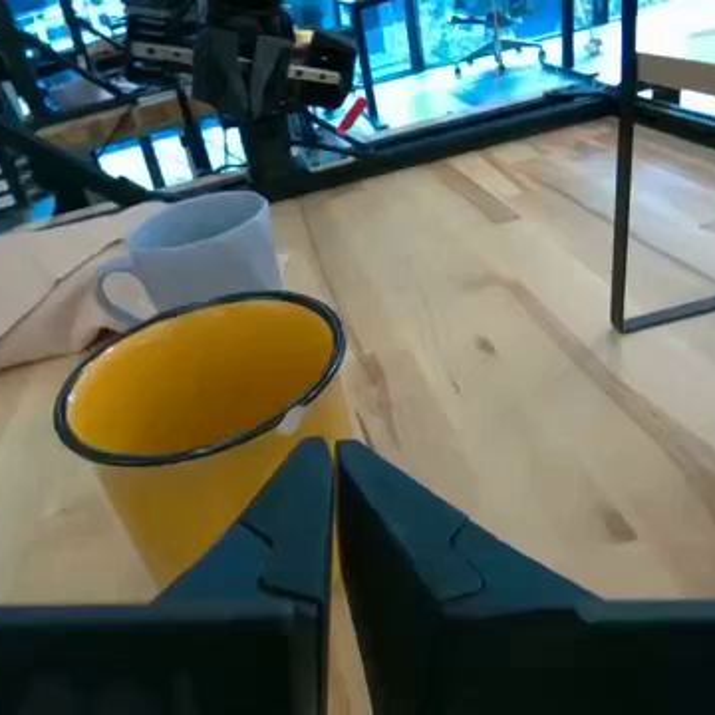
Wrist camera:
Question: Would a 9.3 cm advance of the TCP along its approach vector fall short of the yellow-orange mug at (x=211, y=420)? Return JSON.
Answer: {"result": true}

Question: How far apart sideways are the gripper tips and the yellow-orange mug at (x=211, y=420), and in what direction (centimetres)? Return JSON. Positive means right.
Answer: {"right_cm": -4.4}

